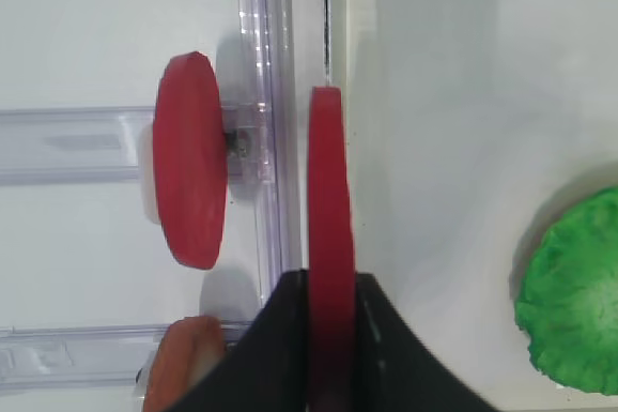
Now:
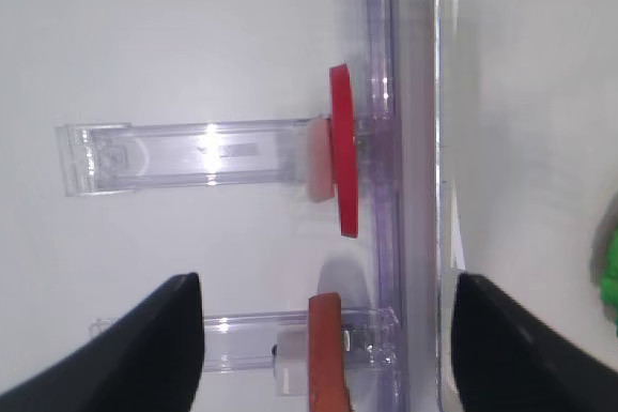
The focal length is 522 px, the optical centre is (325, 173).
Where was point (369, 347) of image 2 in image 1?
hidden
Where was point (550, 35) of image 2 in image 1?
[473, 14]
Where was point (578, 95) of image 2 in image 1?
[505, 88]
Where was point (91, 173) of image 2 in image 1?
out of view
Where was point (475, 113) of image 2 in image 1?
[382, 106]
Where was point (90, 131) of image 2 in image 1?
out of view
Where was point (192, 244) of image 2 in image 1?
[49, 248]
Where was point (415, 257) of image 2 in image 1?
hidden
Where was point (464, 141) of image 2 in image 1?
[369, 138]
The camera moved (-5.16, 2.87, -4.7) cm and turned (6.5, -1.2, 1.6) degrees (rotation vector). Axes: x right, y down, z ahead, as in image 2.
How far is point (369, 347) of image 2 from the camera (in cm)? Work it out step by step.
Same point in image 1: hidden, so can't triangulate
Depth ≈ 31.5 cm
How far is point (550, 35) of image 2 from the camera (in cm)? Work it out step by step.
Same point in image 1: (473, 14)
Lens distortion: small
Corrected for the turn = (473, 14) rotated by (-6.5, 1.2, -1.6) degrees = (477, 72)
Parallax in x = 477 - 550 = -73 px
Pixels from centre = 477 - 325 = 152 px
Depth = (focal length · move right - pixels from centre · move ahead) / parallax = (522 · (-5.16) - 152 · (-4.7)) / (-73) = (-2693.52 - (-714.4)) / (-73) = -1979.12 / (-73) = 27.1 cm
